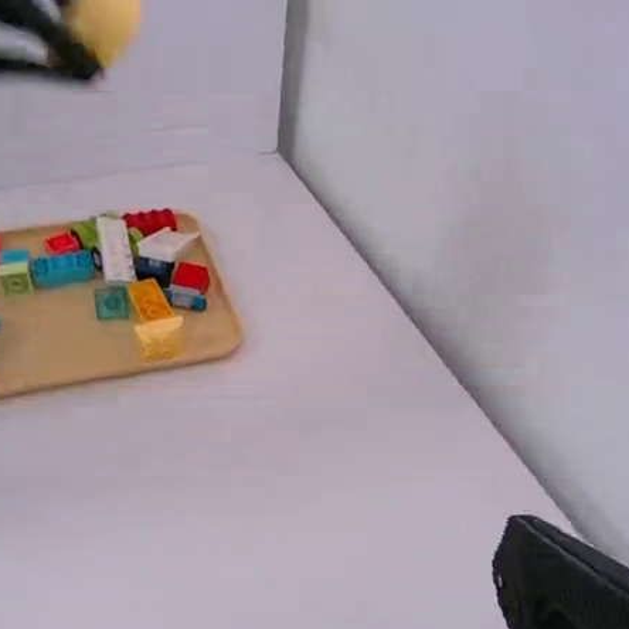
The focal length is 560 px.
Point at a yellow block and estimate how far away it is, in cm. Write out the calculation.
Pixel: (160, 339)
Opposite edges: (139, 344), (182, 334)
Size in the image = √((182 - 139)² + (344 - 334)²) = 44 px
Physical size ≈ 4.2 cm
Depth = focal length · physical size / size in the image = 560 · 4.2 / 44 = 53.5 cm
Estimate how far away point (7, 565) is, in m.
0.40
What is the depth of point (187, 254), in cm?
66.6
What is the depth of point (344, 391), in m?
0.53
